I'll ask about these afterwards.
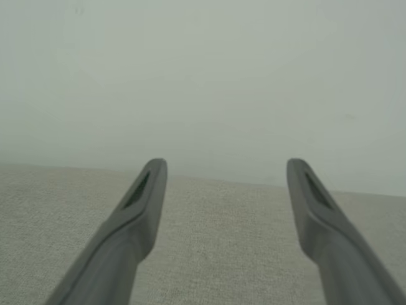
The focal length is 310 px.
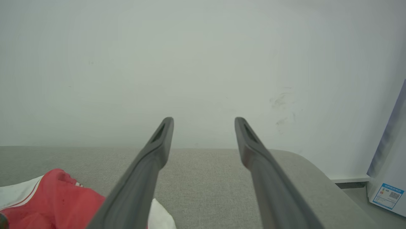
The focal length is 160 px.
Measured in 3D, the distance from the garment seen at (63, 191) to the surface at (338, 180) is 99.7 cm.
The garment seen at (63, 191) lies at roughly 22.1 cm from the camera.
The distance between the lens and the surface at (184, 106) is 61.1 cm.
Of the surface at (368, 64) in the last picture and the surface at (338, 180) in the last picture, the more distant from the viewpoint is the surface at (338, 180) in the last picture.
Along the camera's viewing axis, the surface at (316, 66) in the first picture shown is 55.7 cm out.
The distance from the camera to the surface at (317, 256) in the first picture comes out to 7.8 cm.
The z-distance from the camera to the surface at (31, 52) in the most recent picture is 54.8 cm.
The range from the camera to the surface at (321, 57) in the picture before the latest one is 54.9 cm.
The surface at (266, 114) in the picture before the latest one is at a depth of 61.0 cm.
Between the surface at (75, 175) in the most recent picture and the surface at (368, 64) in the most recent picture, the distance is 100.1 cm.
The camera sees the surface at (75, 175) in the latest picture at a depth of 33.3 cm.
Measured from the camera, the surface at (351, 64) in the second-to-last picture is 54.3 cm away.
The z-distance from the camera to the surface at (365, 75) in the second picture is 57.5 cm.
